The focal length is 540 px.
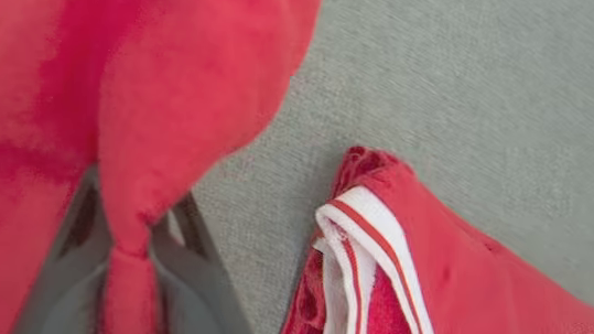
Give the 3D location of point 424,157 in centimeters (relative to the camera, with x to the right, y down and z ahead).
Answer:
(5.7, -0.5, 27.4)

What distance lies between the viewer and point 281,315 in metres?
0.222

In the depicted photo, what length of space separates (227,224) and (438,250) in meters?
0.080

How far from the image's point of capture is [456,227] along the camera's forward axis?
24.1cm

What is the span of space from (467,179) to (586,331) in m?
0.085

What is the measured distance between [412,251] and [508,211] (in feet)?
0.336

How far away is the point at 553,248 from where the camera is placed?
1.025 ft

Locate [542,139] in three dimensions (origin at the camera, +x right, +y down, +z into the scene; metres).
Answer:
(0.125, -0.015, 0.325)

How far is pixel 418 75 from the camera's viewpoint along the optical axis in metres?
0.280

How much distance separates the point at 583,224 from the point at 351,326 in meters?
0.177

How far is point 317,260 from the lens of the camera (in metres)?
0.231

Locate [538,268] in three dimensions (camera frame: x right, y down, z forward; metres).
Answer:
(0.115, 0.050, 0.303)

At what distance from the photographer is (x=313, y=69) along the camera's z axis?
0.805 feet

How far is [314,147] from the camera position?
9.46 inches

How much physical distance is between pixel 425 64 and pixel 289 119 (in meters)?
0.085

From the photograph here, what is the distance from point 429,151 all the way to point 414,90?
29mm

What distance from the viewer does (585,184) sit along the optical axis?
338mm

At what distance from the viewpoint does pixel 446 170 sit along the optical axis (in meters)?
0.281
